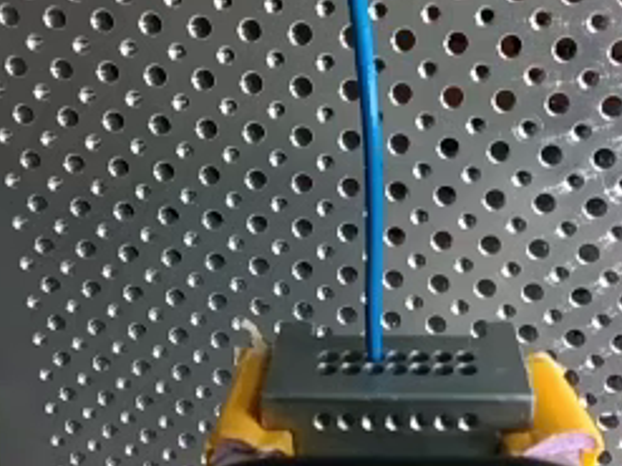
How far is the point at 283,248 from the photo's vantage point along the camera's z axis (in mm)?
337

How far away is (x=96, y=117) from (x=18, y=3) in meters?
0.05

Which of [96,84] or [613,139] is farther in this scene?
[96,84]

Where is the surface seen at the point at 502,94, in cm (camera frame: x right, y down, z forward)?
(7.4, -5.4, 29.2)

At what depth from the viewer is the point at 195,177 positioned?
33.1 cm

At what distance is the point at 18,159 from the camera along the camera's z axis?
1.141 ft

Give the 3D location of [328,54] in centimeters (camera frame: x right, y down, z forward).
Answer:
(0.7, -6.9, 29.9)

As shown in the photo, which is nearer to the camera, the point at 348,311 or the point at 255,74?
the point at 255,74

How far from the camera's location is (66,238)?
0.36 metres

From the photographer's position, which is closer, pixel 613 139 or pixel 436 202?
pixel 613 139

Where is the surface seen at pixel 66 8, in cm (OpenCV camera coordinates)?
(-9.6, -8.8, 31.7)

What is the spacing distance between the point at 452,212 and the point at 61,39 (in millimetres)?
173

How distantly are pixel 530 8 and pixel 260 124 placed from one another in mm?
115

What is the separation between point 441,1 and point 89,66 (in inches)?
5.73

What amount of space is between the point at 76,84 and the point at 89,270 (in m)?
0.09

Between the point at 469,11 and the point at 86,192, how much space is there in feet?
0.59

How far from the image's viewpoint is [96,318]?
0.37 m

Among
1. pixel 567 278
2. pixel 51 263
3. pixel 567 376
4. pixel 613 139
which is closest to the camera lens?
pixel 613 139

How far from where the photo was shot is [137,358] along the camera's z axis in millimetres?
374

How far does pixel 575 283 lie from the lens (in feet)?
1.01

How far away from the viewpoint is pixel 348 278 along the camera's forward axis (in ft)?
1.10

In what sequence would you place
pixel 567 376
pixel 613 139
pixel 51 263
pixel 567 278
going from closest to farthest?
pixel 613 139 < pixel 567 278 < pixel 567 376 < pixel 51 263

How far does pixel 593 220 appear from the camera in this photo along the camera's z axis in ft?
0.98
